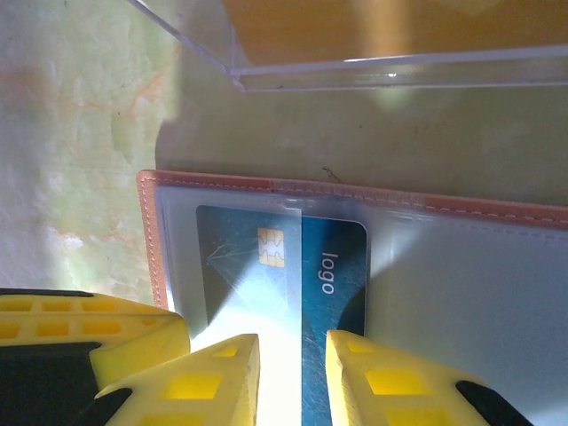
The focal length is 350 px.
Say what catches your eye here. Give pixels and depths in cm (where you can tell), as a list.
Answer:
- blue credit card (333,267): 9.4 cm
- clear plastic sheet (373,45)

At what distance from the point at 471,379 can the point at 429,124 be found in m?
0.05

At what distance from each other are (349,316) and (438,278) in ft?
0.09

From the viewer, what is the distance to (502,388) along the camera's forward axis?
8.3cm

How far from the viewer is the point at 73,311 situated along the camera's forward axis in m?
0.11

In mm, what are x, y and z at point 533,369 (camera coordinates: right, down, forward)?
(57, 36, 78)

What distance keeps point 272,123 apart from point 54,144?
4.93 inches

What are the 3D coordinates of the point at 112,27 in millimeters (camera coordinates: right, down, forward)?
(-64, -68, 125)

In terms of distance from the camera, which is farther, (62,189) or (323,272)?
(62,189)

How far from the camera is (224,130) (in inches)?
4.32

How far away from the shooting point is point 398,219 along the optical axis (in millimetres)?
85

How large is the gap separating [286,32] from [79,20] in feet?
0.32

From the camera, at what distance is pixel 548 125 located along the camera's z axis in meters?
0.07

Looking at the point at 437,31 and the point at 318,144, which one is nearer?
the point at 437,31

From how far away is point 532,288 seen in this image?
0.07 m

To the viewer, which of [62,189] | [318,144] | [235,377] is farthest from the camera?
[62,189]

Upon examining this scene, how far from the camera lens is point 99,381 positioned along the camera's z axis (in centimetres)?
8.6

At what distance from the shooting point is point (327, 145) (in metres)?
0.09
